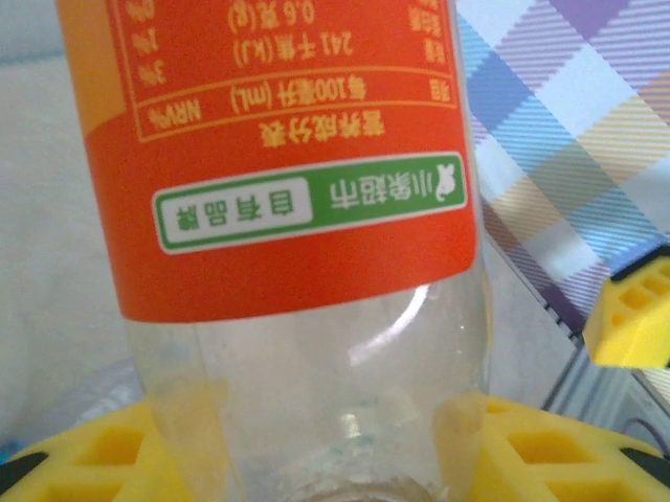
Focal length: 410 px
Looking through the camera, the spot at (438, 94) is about 0.063 m away.
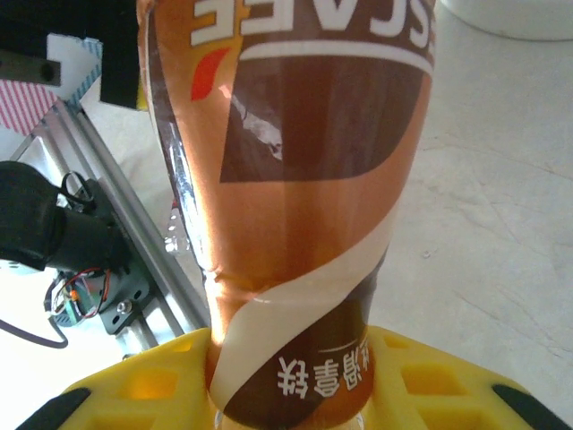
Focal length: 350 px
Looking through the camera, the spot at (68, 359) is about 0.376 m away.
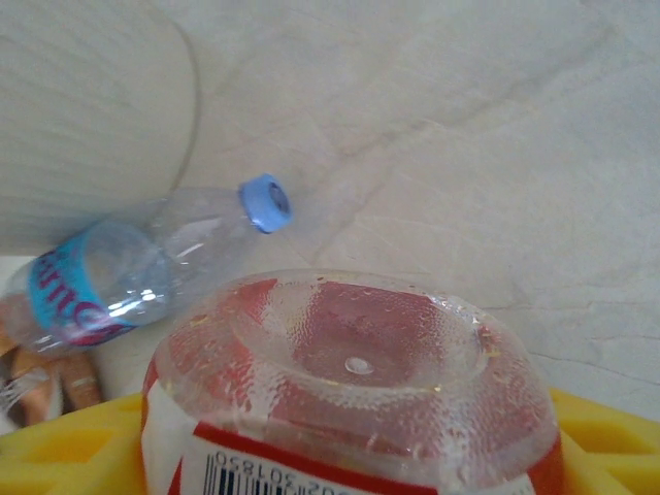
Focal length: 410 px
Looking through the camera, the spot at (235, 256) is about 0.274 m away.
